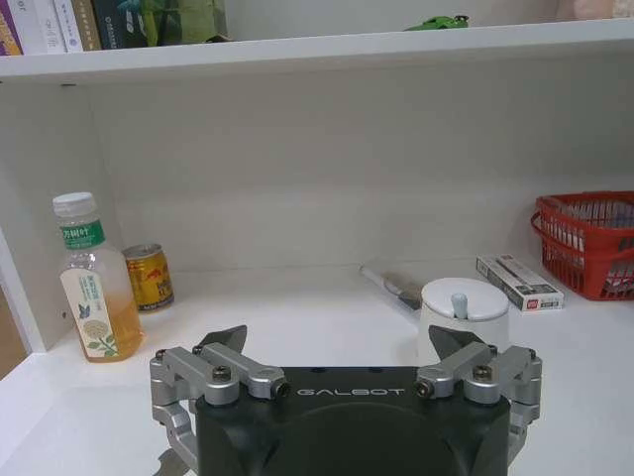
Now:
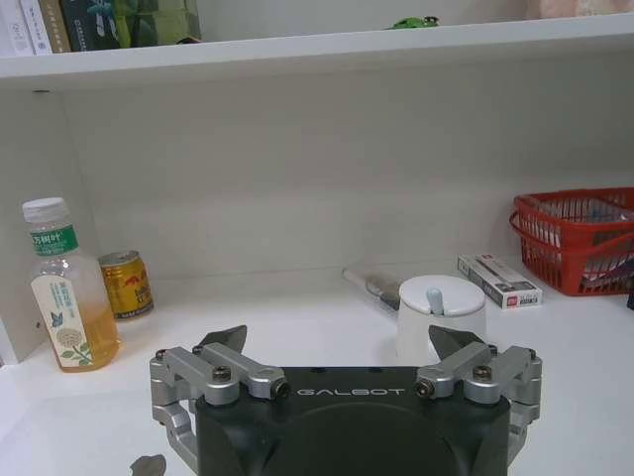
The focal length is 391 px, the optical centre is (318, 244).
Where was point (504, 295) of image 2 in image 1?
[525, 297]
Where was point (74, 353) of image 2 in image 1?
[100, 344]
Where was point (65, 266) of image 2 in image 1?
[93, 259]
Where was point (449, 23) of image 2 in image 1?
[478, 23]
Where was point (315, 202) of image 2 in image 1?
[335, 199]
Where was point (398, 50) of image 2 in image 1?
[428, 50]
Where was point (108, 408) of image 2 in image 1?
[134, 399]
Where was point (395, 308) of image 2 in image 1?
[415, 308]
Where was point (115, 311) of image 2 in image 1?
[138, 303]
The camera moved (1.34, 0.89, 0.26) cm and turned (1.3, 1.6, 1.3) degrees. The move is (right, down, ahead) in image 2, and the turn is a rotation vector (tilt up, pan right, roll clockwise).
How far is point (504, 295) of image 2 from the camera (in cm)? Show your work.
In image 1: (525, 297)
Lens distortion: small
Corrected for the turn = (525, 297) rotated by (-1.3, -1.6, -1.3) degrees = (513, 301)
Shift in x = 513 - 504 = 9 px, too small to triangulate
Depth by eye ≈ 53.5 cm
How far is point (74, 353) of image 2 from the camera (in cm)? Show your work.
In image 1: (100, 344)
Lens distortion: small
Corrected for the turn = (100, 344) rotated by (-1.3, -1.6, -1.3) degrees = (87, 360)
Shift in x = 87 - 74 = 13 px
Pixels from centre = 87 - 318 = -231 px
Depth = (focal length * move right - pixels from centre * move ahead) / shift = (391 * 1.34 - (-231) * 0.26) / 13 = (523.94 - (-60.06)) / 13 = 584 / 13 = 44.9 cm
